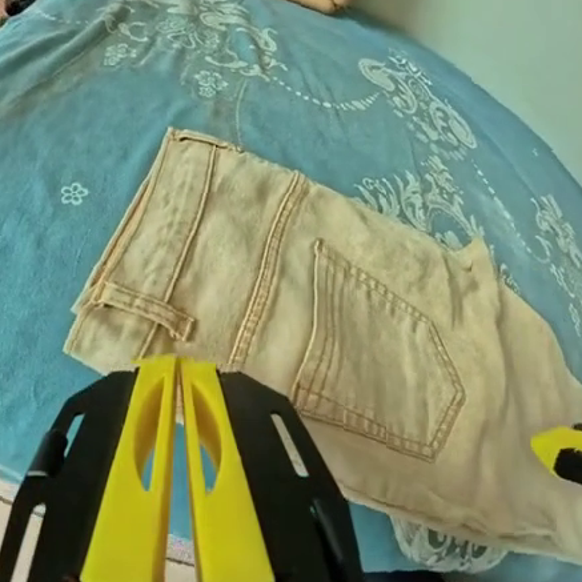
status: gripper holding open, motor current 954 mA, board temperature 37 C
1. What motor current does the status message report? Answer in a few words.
954 mA
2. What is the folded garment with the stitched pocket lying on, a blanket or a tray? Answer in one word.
Blanket
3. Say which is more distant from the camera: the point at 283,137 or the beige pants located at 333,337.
The point at 283,137.
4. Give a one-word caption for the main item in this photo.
Pants
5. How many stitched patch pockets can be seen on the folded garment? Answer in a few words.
One pocket
